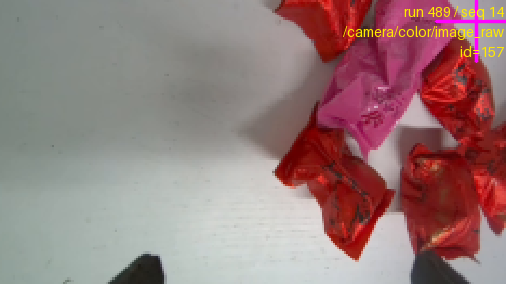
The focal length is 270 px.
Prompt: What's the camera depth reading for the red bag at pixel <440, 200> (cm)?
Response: Approximately 19.1 centimeters

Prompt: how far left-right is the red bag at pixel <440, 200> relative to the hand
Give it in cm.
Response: Right: 10.8 centimeters

